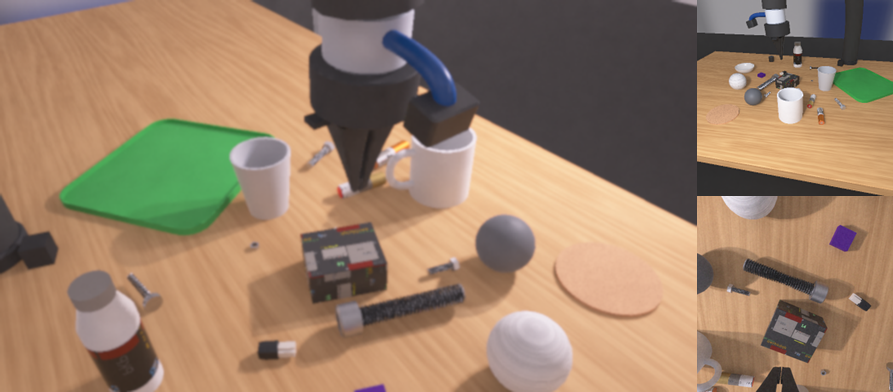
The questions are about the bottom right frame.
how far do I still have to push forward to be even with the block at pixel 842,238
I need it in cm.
9.7 cm
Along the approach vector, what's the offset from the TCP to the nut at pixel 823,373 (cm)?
12.8 cm
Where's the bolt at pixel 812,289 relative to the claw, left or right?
right
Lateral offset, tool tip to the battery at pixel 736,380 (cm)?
9.4 cm to the left
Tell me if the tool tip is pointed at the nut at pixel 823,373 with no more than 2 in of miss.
nope
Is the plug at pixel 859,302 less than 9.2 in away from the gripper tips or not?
yep
